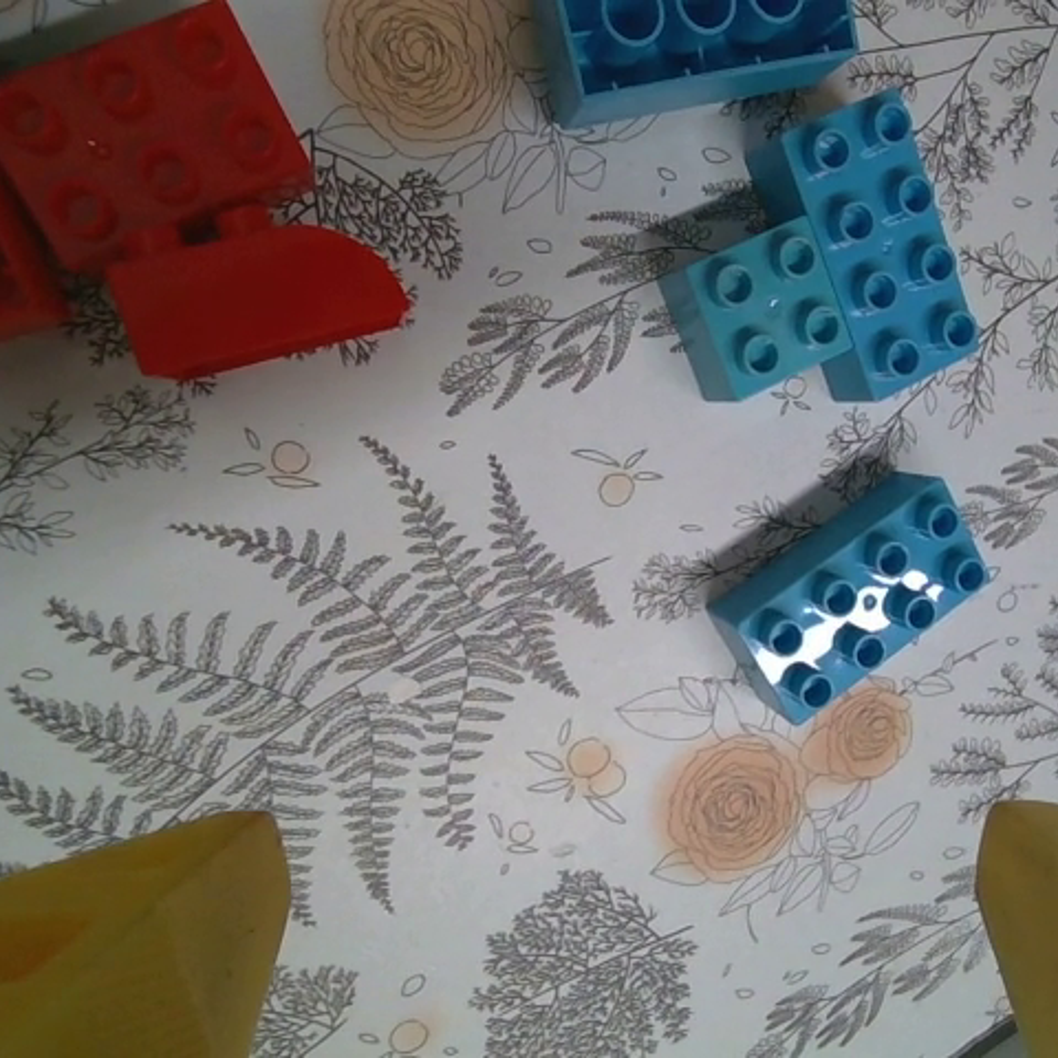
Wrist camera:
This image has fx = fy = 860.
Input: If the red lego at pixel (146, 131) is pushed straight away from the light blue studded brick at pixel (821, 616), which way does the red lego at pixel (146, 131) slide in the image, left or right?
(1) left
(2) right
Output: (1) left
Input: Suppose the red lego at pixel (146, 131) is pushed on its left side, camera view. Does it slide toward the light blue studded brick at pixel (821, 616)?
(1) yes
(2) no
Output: (1) yes
